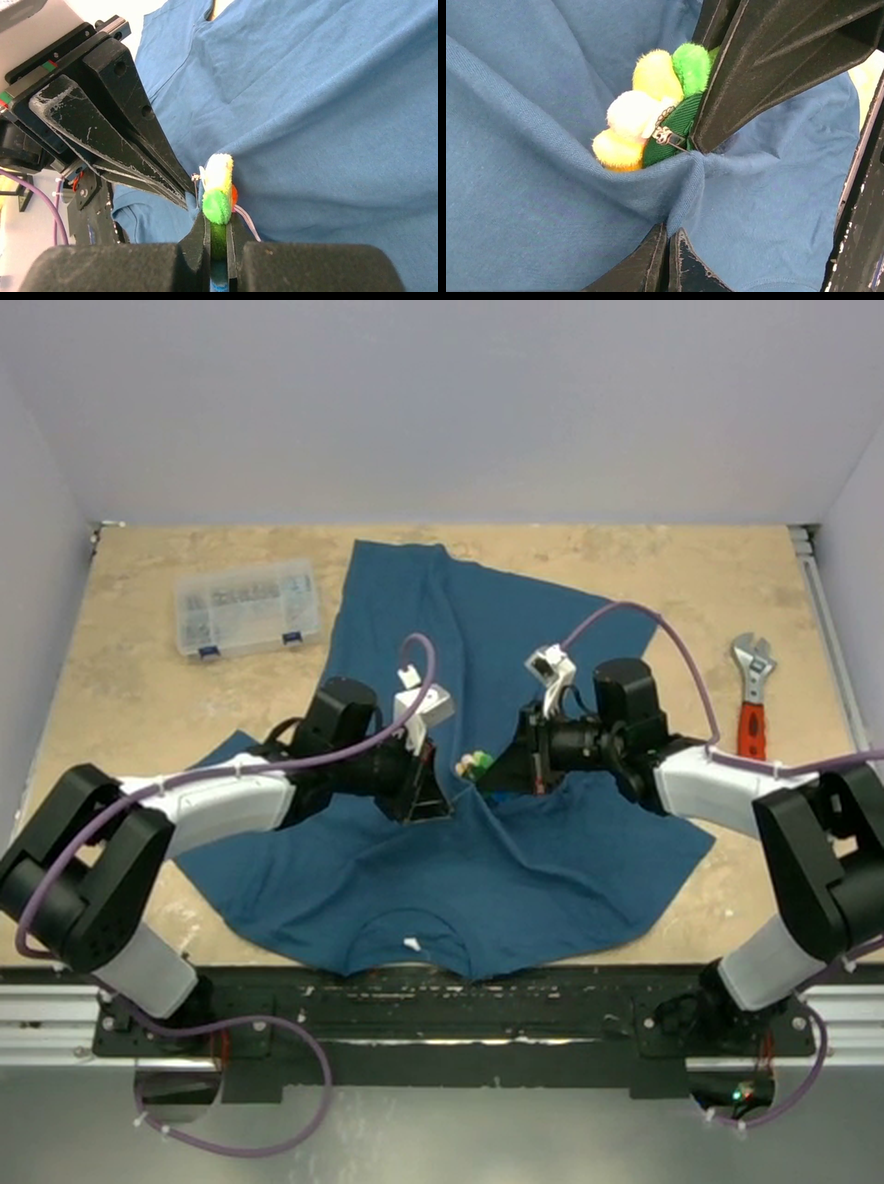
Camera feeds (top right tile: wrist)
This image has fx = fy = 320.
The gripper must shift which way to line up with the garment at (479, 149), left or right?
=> Left.
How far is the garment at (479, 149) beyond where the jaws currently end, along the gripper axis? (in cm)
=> 3.5 centimeters.
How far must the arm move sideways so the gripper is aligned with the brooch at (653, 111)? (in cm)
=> Left by 0.3 centimeters.
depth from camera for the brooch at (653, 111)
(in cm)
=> 10.3 centimeters.
